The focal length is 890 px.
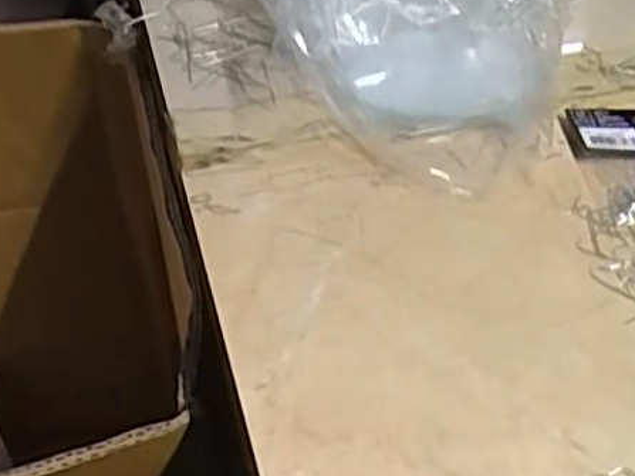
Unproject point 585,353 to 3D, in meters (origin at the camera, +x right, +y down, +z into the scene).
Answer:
(0.111, 0.048, 0.370)

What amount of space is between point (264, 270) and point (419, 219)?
82 millimetres

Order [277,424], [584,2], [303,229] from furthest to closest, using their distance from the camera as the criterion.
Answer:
[584,2] > [303,229] > [277,424]

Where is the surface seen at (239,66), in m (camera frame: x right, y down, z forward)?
(-0.046, -0.100, 0.521)

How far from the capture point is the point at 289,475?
0.323 m

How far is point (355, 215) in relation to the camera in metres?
0.432

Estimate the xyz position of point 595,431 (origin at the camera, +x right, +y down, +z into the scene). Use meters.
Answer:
(0.106, 0.074, 0.340)

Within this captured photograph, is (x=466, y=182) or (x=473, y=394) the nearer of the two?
(x=473, y=394)

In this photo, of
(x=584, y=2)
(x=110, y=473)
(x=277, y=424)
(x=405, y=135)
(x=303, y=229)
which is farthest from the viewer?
(x=584, y=2)

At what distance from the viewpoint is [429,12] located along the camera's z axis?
53.7 cm

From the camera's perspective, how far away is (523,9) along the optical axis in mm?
520

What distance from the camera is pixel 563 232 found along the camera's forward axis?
1.383ft

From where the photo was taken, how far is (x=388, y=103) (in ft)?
1.716

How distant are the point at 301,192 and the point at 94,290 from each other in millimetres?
475

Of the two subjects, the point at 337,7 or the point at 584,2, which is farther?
the point at 584,2

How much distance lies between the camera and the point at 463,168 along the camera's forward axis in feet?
1.485

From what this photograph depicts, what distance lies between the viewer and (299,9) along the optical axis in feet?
1.580

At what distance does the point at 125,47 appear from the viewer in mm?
564

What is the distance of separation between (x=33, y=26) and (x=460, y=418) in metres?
0.409

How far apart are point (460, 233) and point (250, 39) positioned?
0.201m

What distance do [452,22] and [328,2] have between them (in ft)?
0.325

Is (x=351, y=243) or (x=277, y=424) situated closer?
(x=277, y=424)

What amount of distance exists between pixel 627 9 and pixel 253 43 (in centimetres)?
24.0
